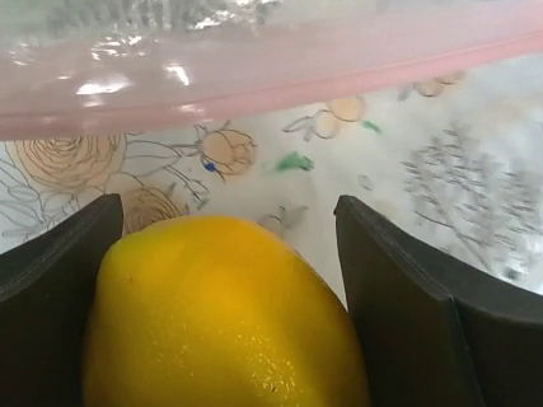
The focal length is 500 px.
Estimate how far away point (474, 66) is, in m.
0.17
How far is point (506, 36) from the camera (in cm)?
16.9
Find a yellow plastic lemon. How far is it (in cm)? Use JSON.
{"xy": [221, 344], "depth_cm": 9.2}
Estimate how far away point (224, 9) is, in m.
0.17
